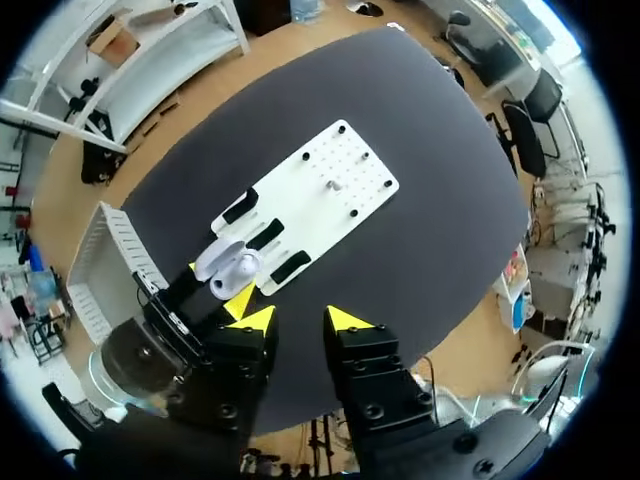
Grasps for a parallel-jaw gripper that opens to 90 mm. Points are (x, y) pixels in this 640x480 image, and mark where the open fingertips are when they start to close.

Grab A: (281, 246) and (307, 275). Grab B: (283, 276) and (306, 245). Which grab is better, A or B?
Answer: A

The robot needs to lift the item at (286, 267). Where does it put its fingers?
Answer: [[282, 254], [299, 274]]

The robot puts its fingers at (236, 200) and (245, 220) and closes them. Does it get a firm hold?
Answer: Yes

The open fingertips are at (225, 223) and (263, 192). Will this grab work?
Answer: Yes

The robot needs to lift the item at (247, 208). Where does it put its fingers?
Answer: [[236, 198], [251, 217]]

